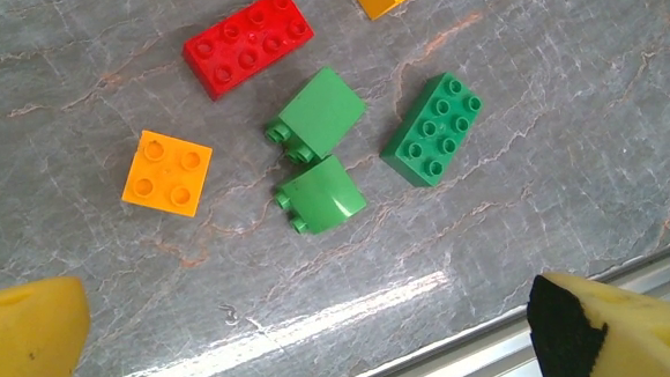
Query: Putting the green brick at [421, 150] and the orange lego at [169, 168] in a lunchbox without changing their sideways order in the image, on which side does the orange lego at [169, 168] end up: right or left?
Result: left
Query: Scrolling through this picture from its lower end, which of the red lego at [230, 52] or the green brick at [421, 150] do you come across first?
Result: the green brick
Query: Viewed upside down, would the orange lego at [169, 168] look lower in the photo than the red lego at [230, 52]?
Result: no
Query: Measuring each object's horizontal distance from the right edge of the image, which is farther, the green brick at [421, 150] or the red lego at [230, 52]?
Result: the red lego
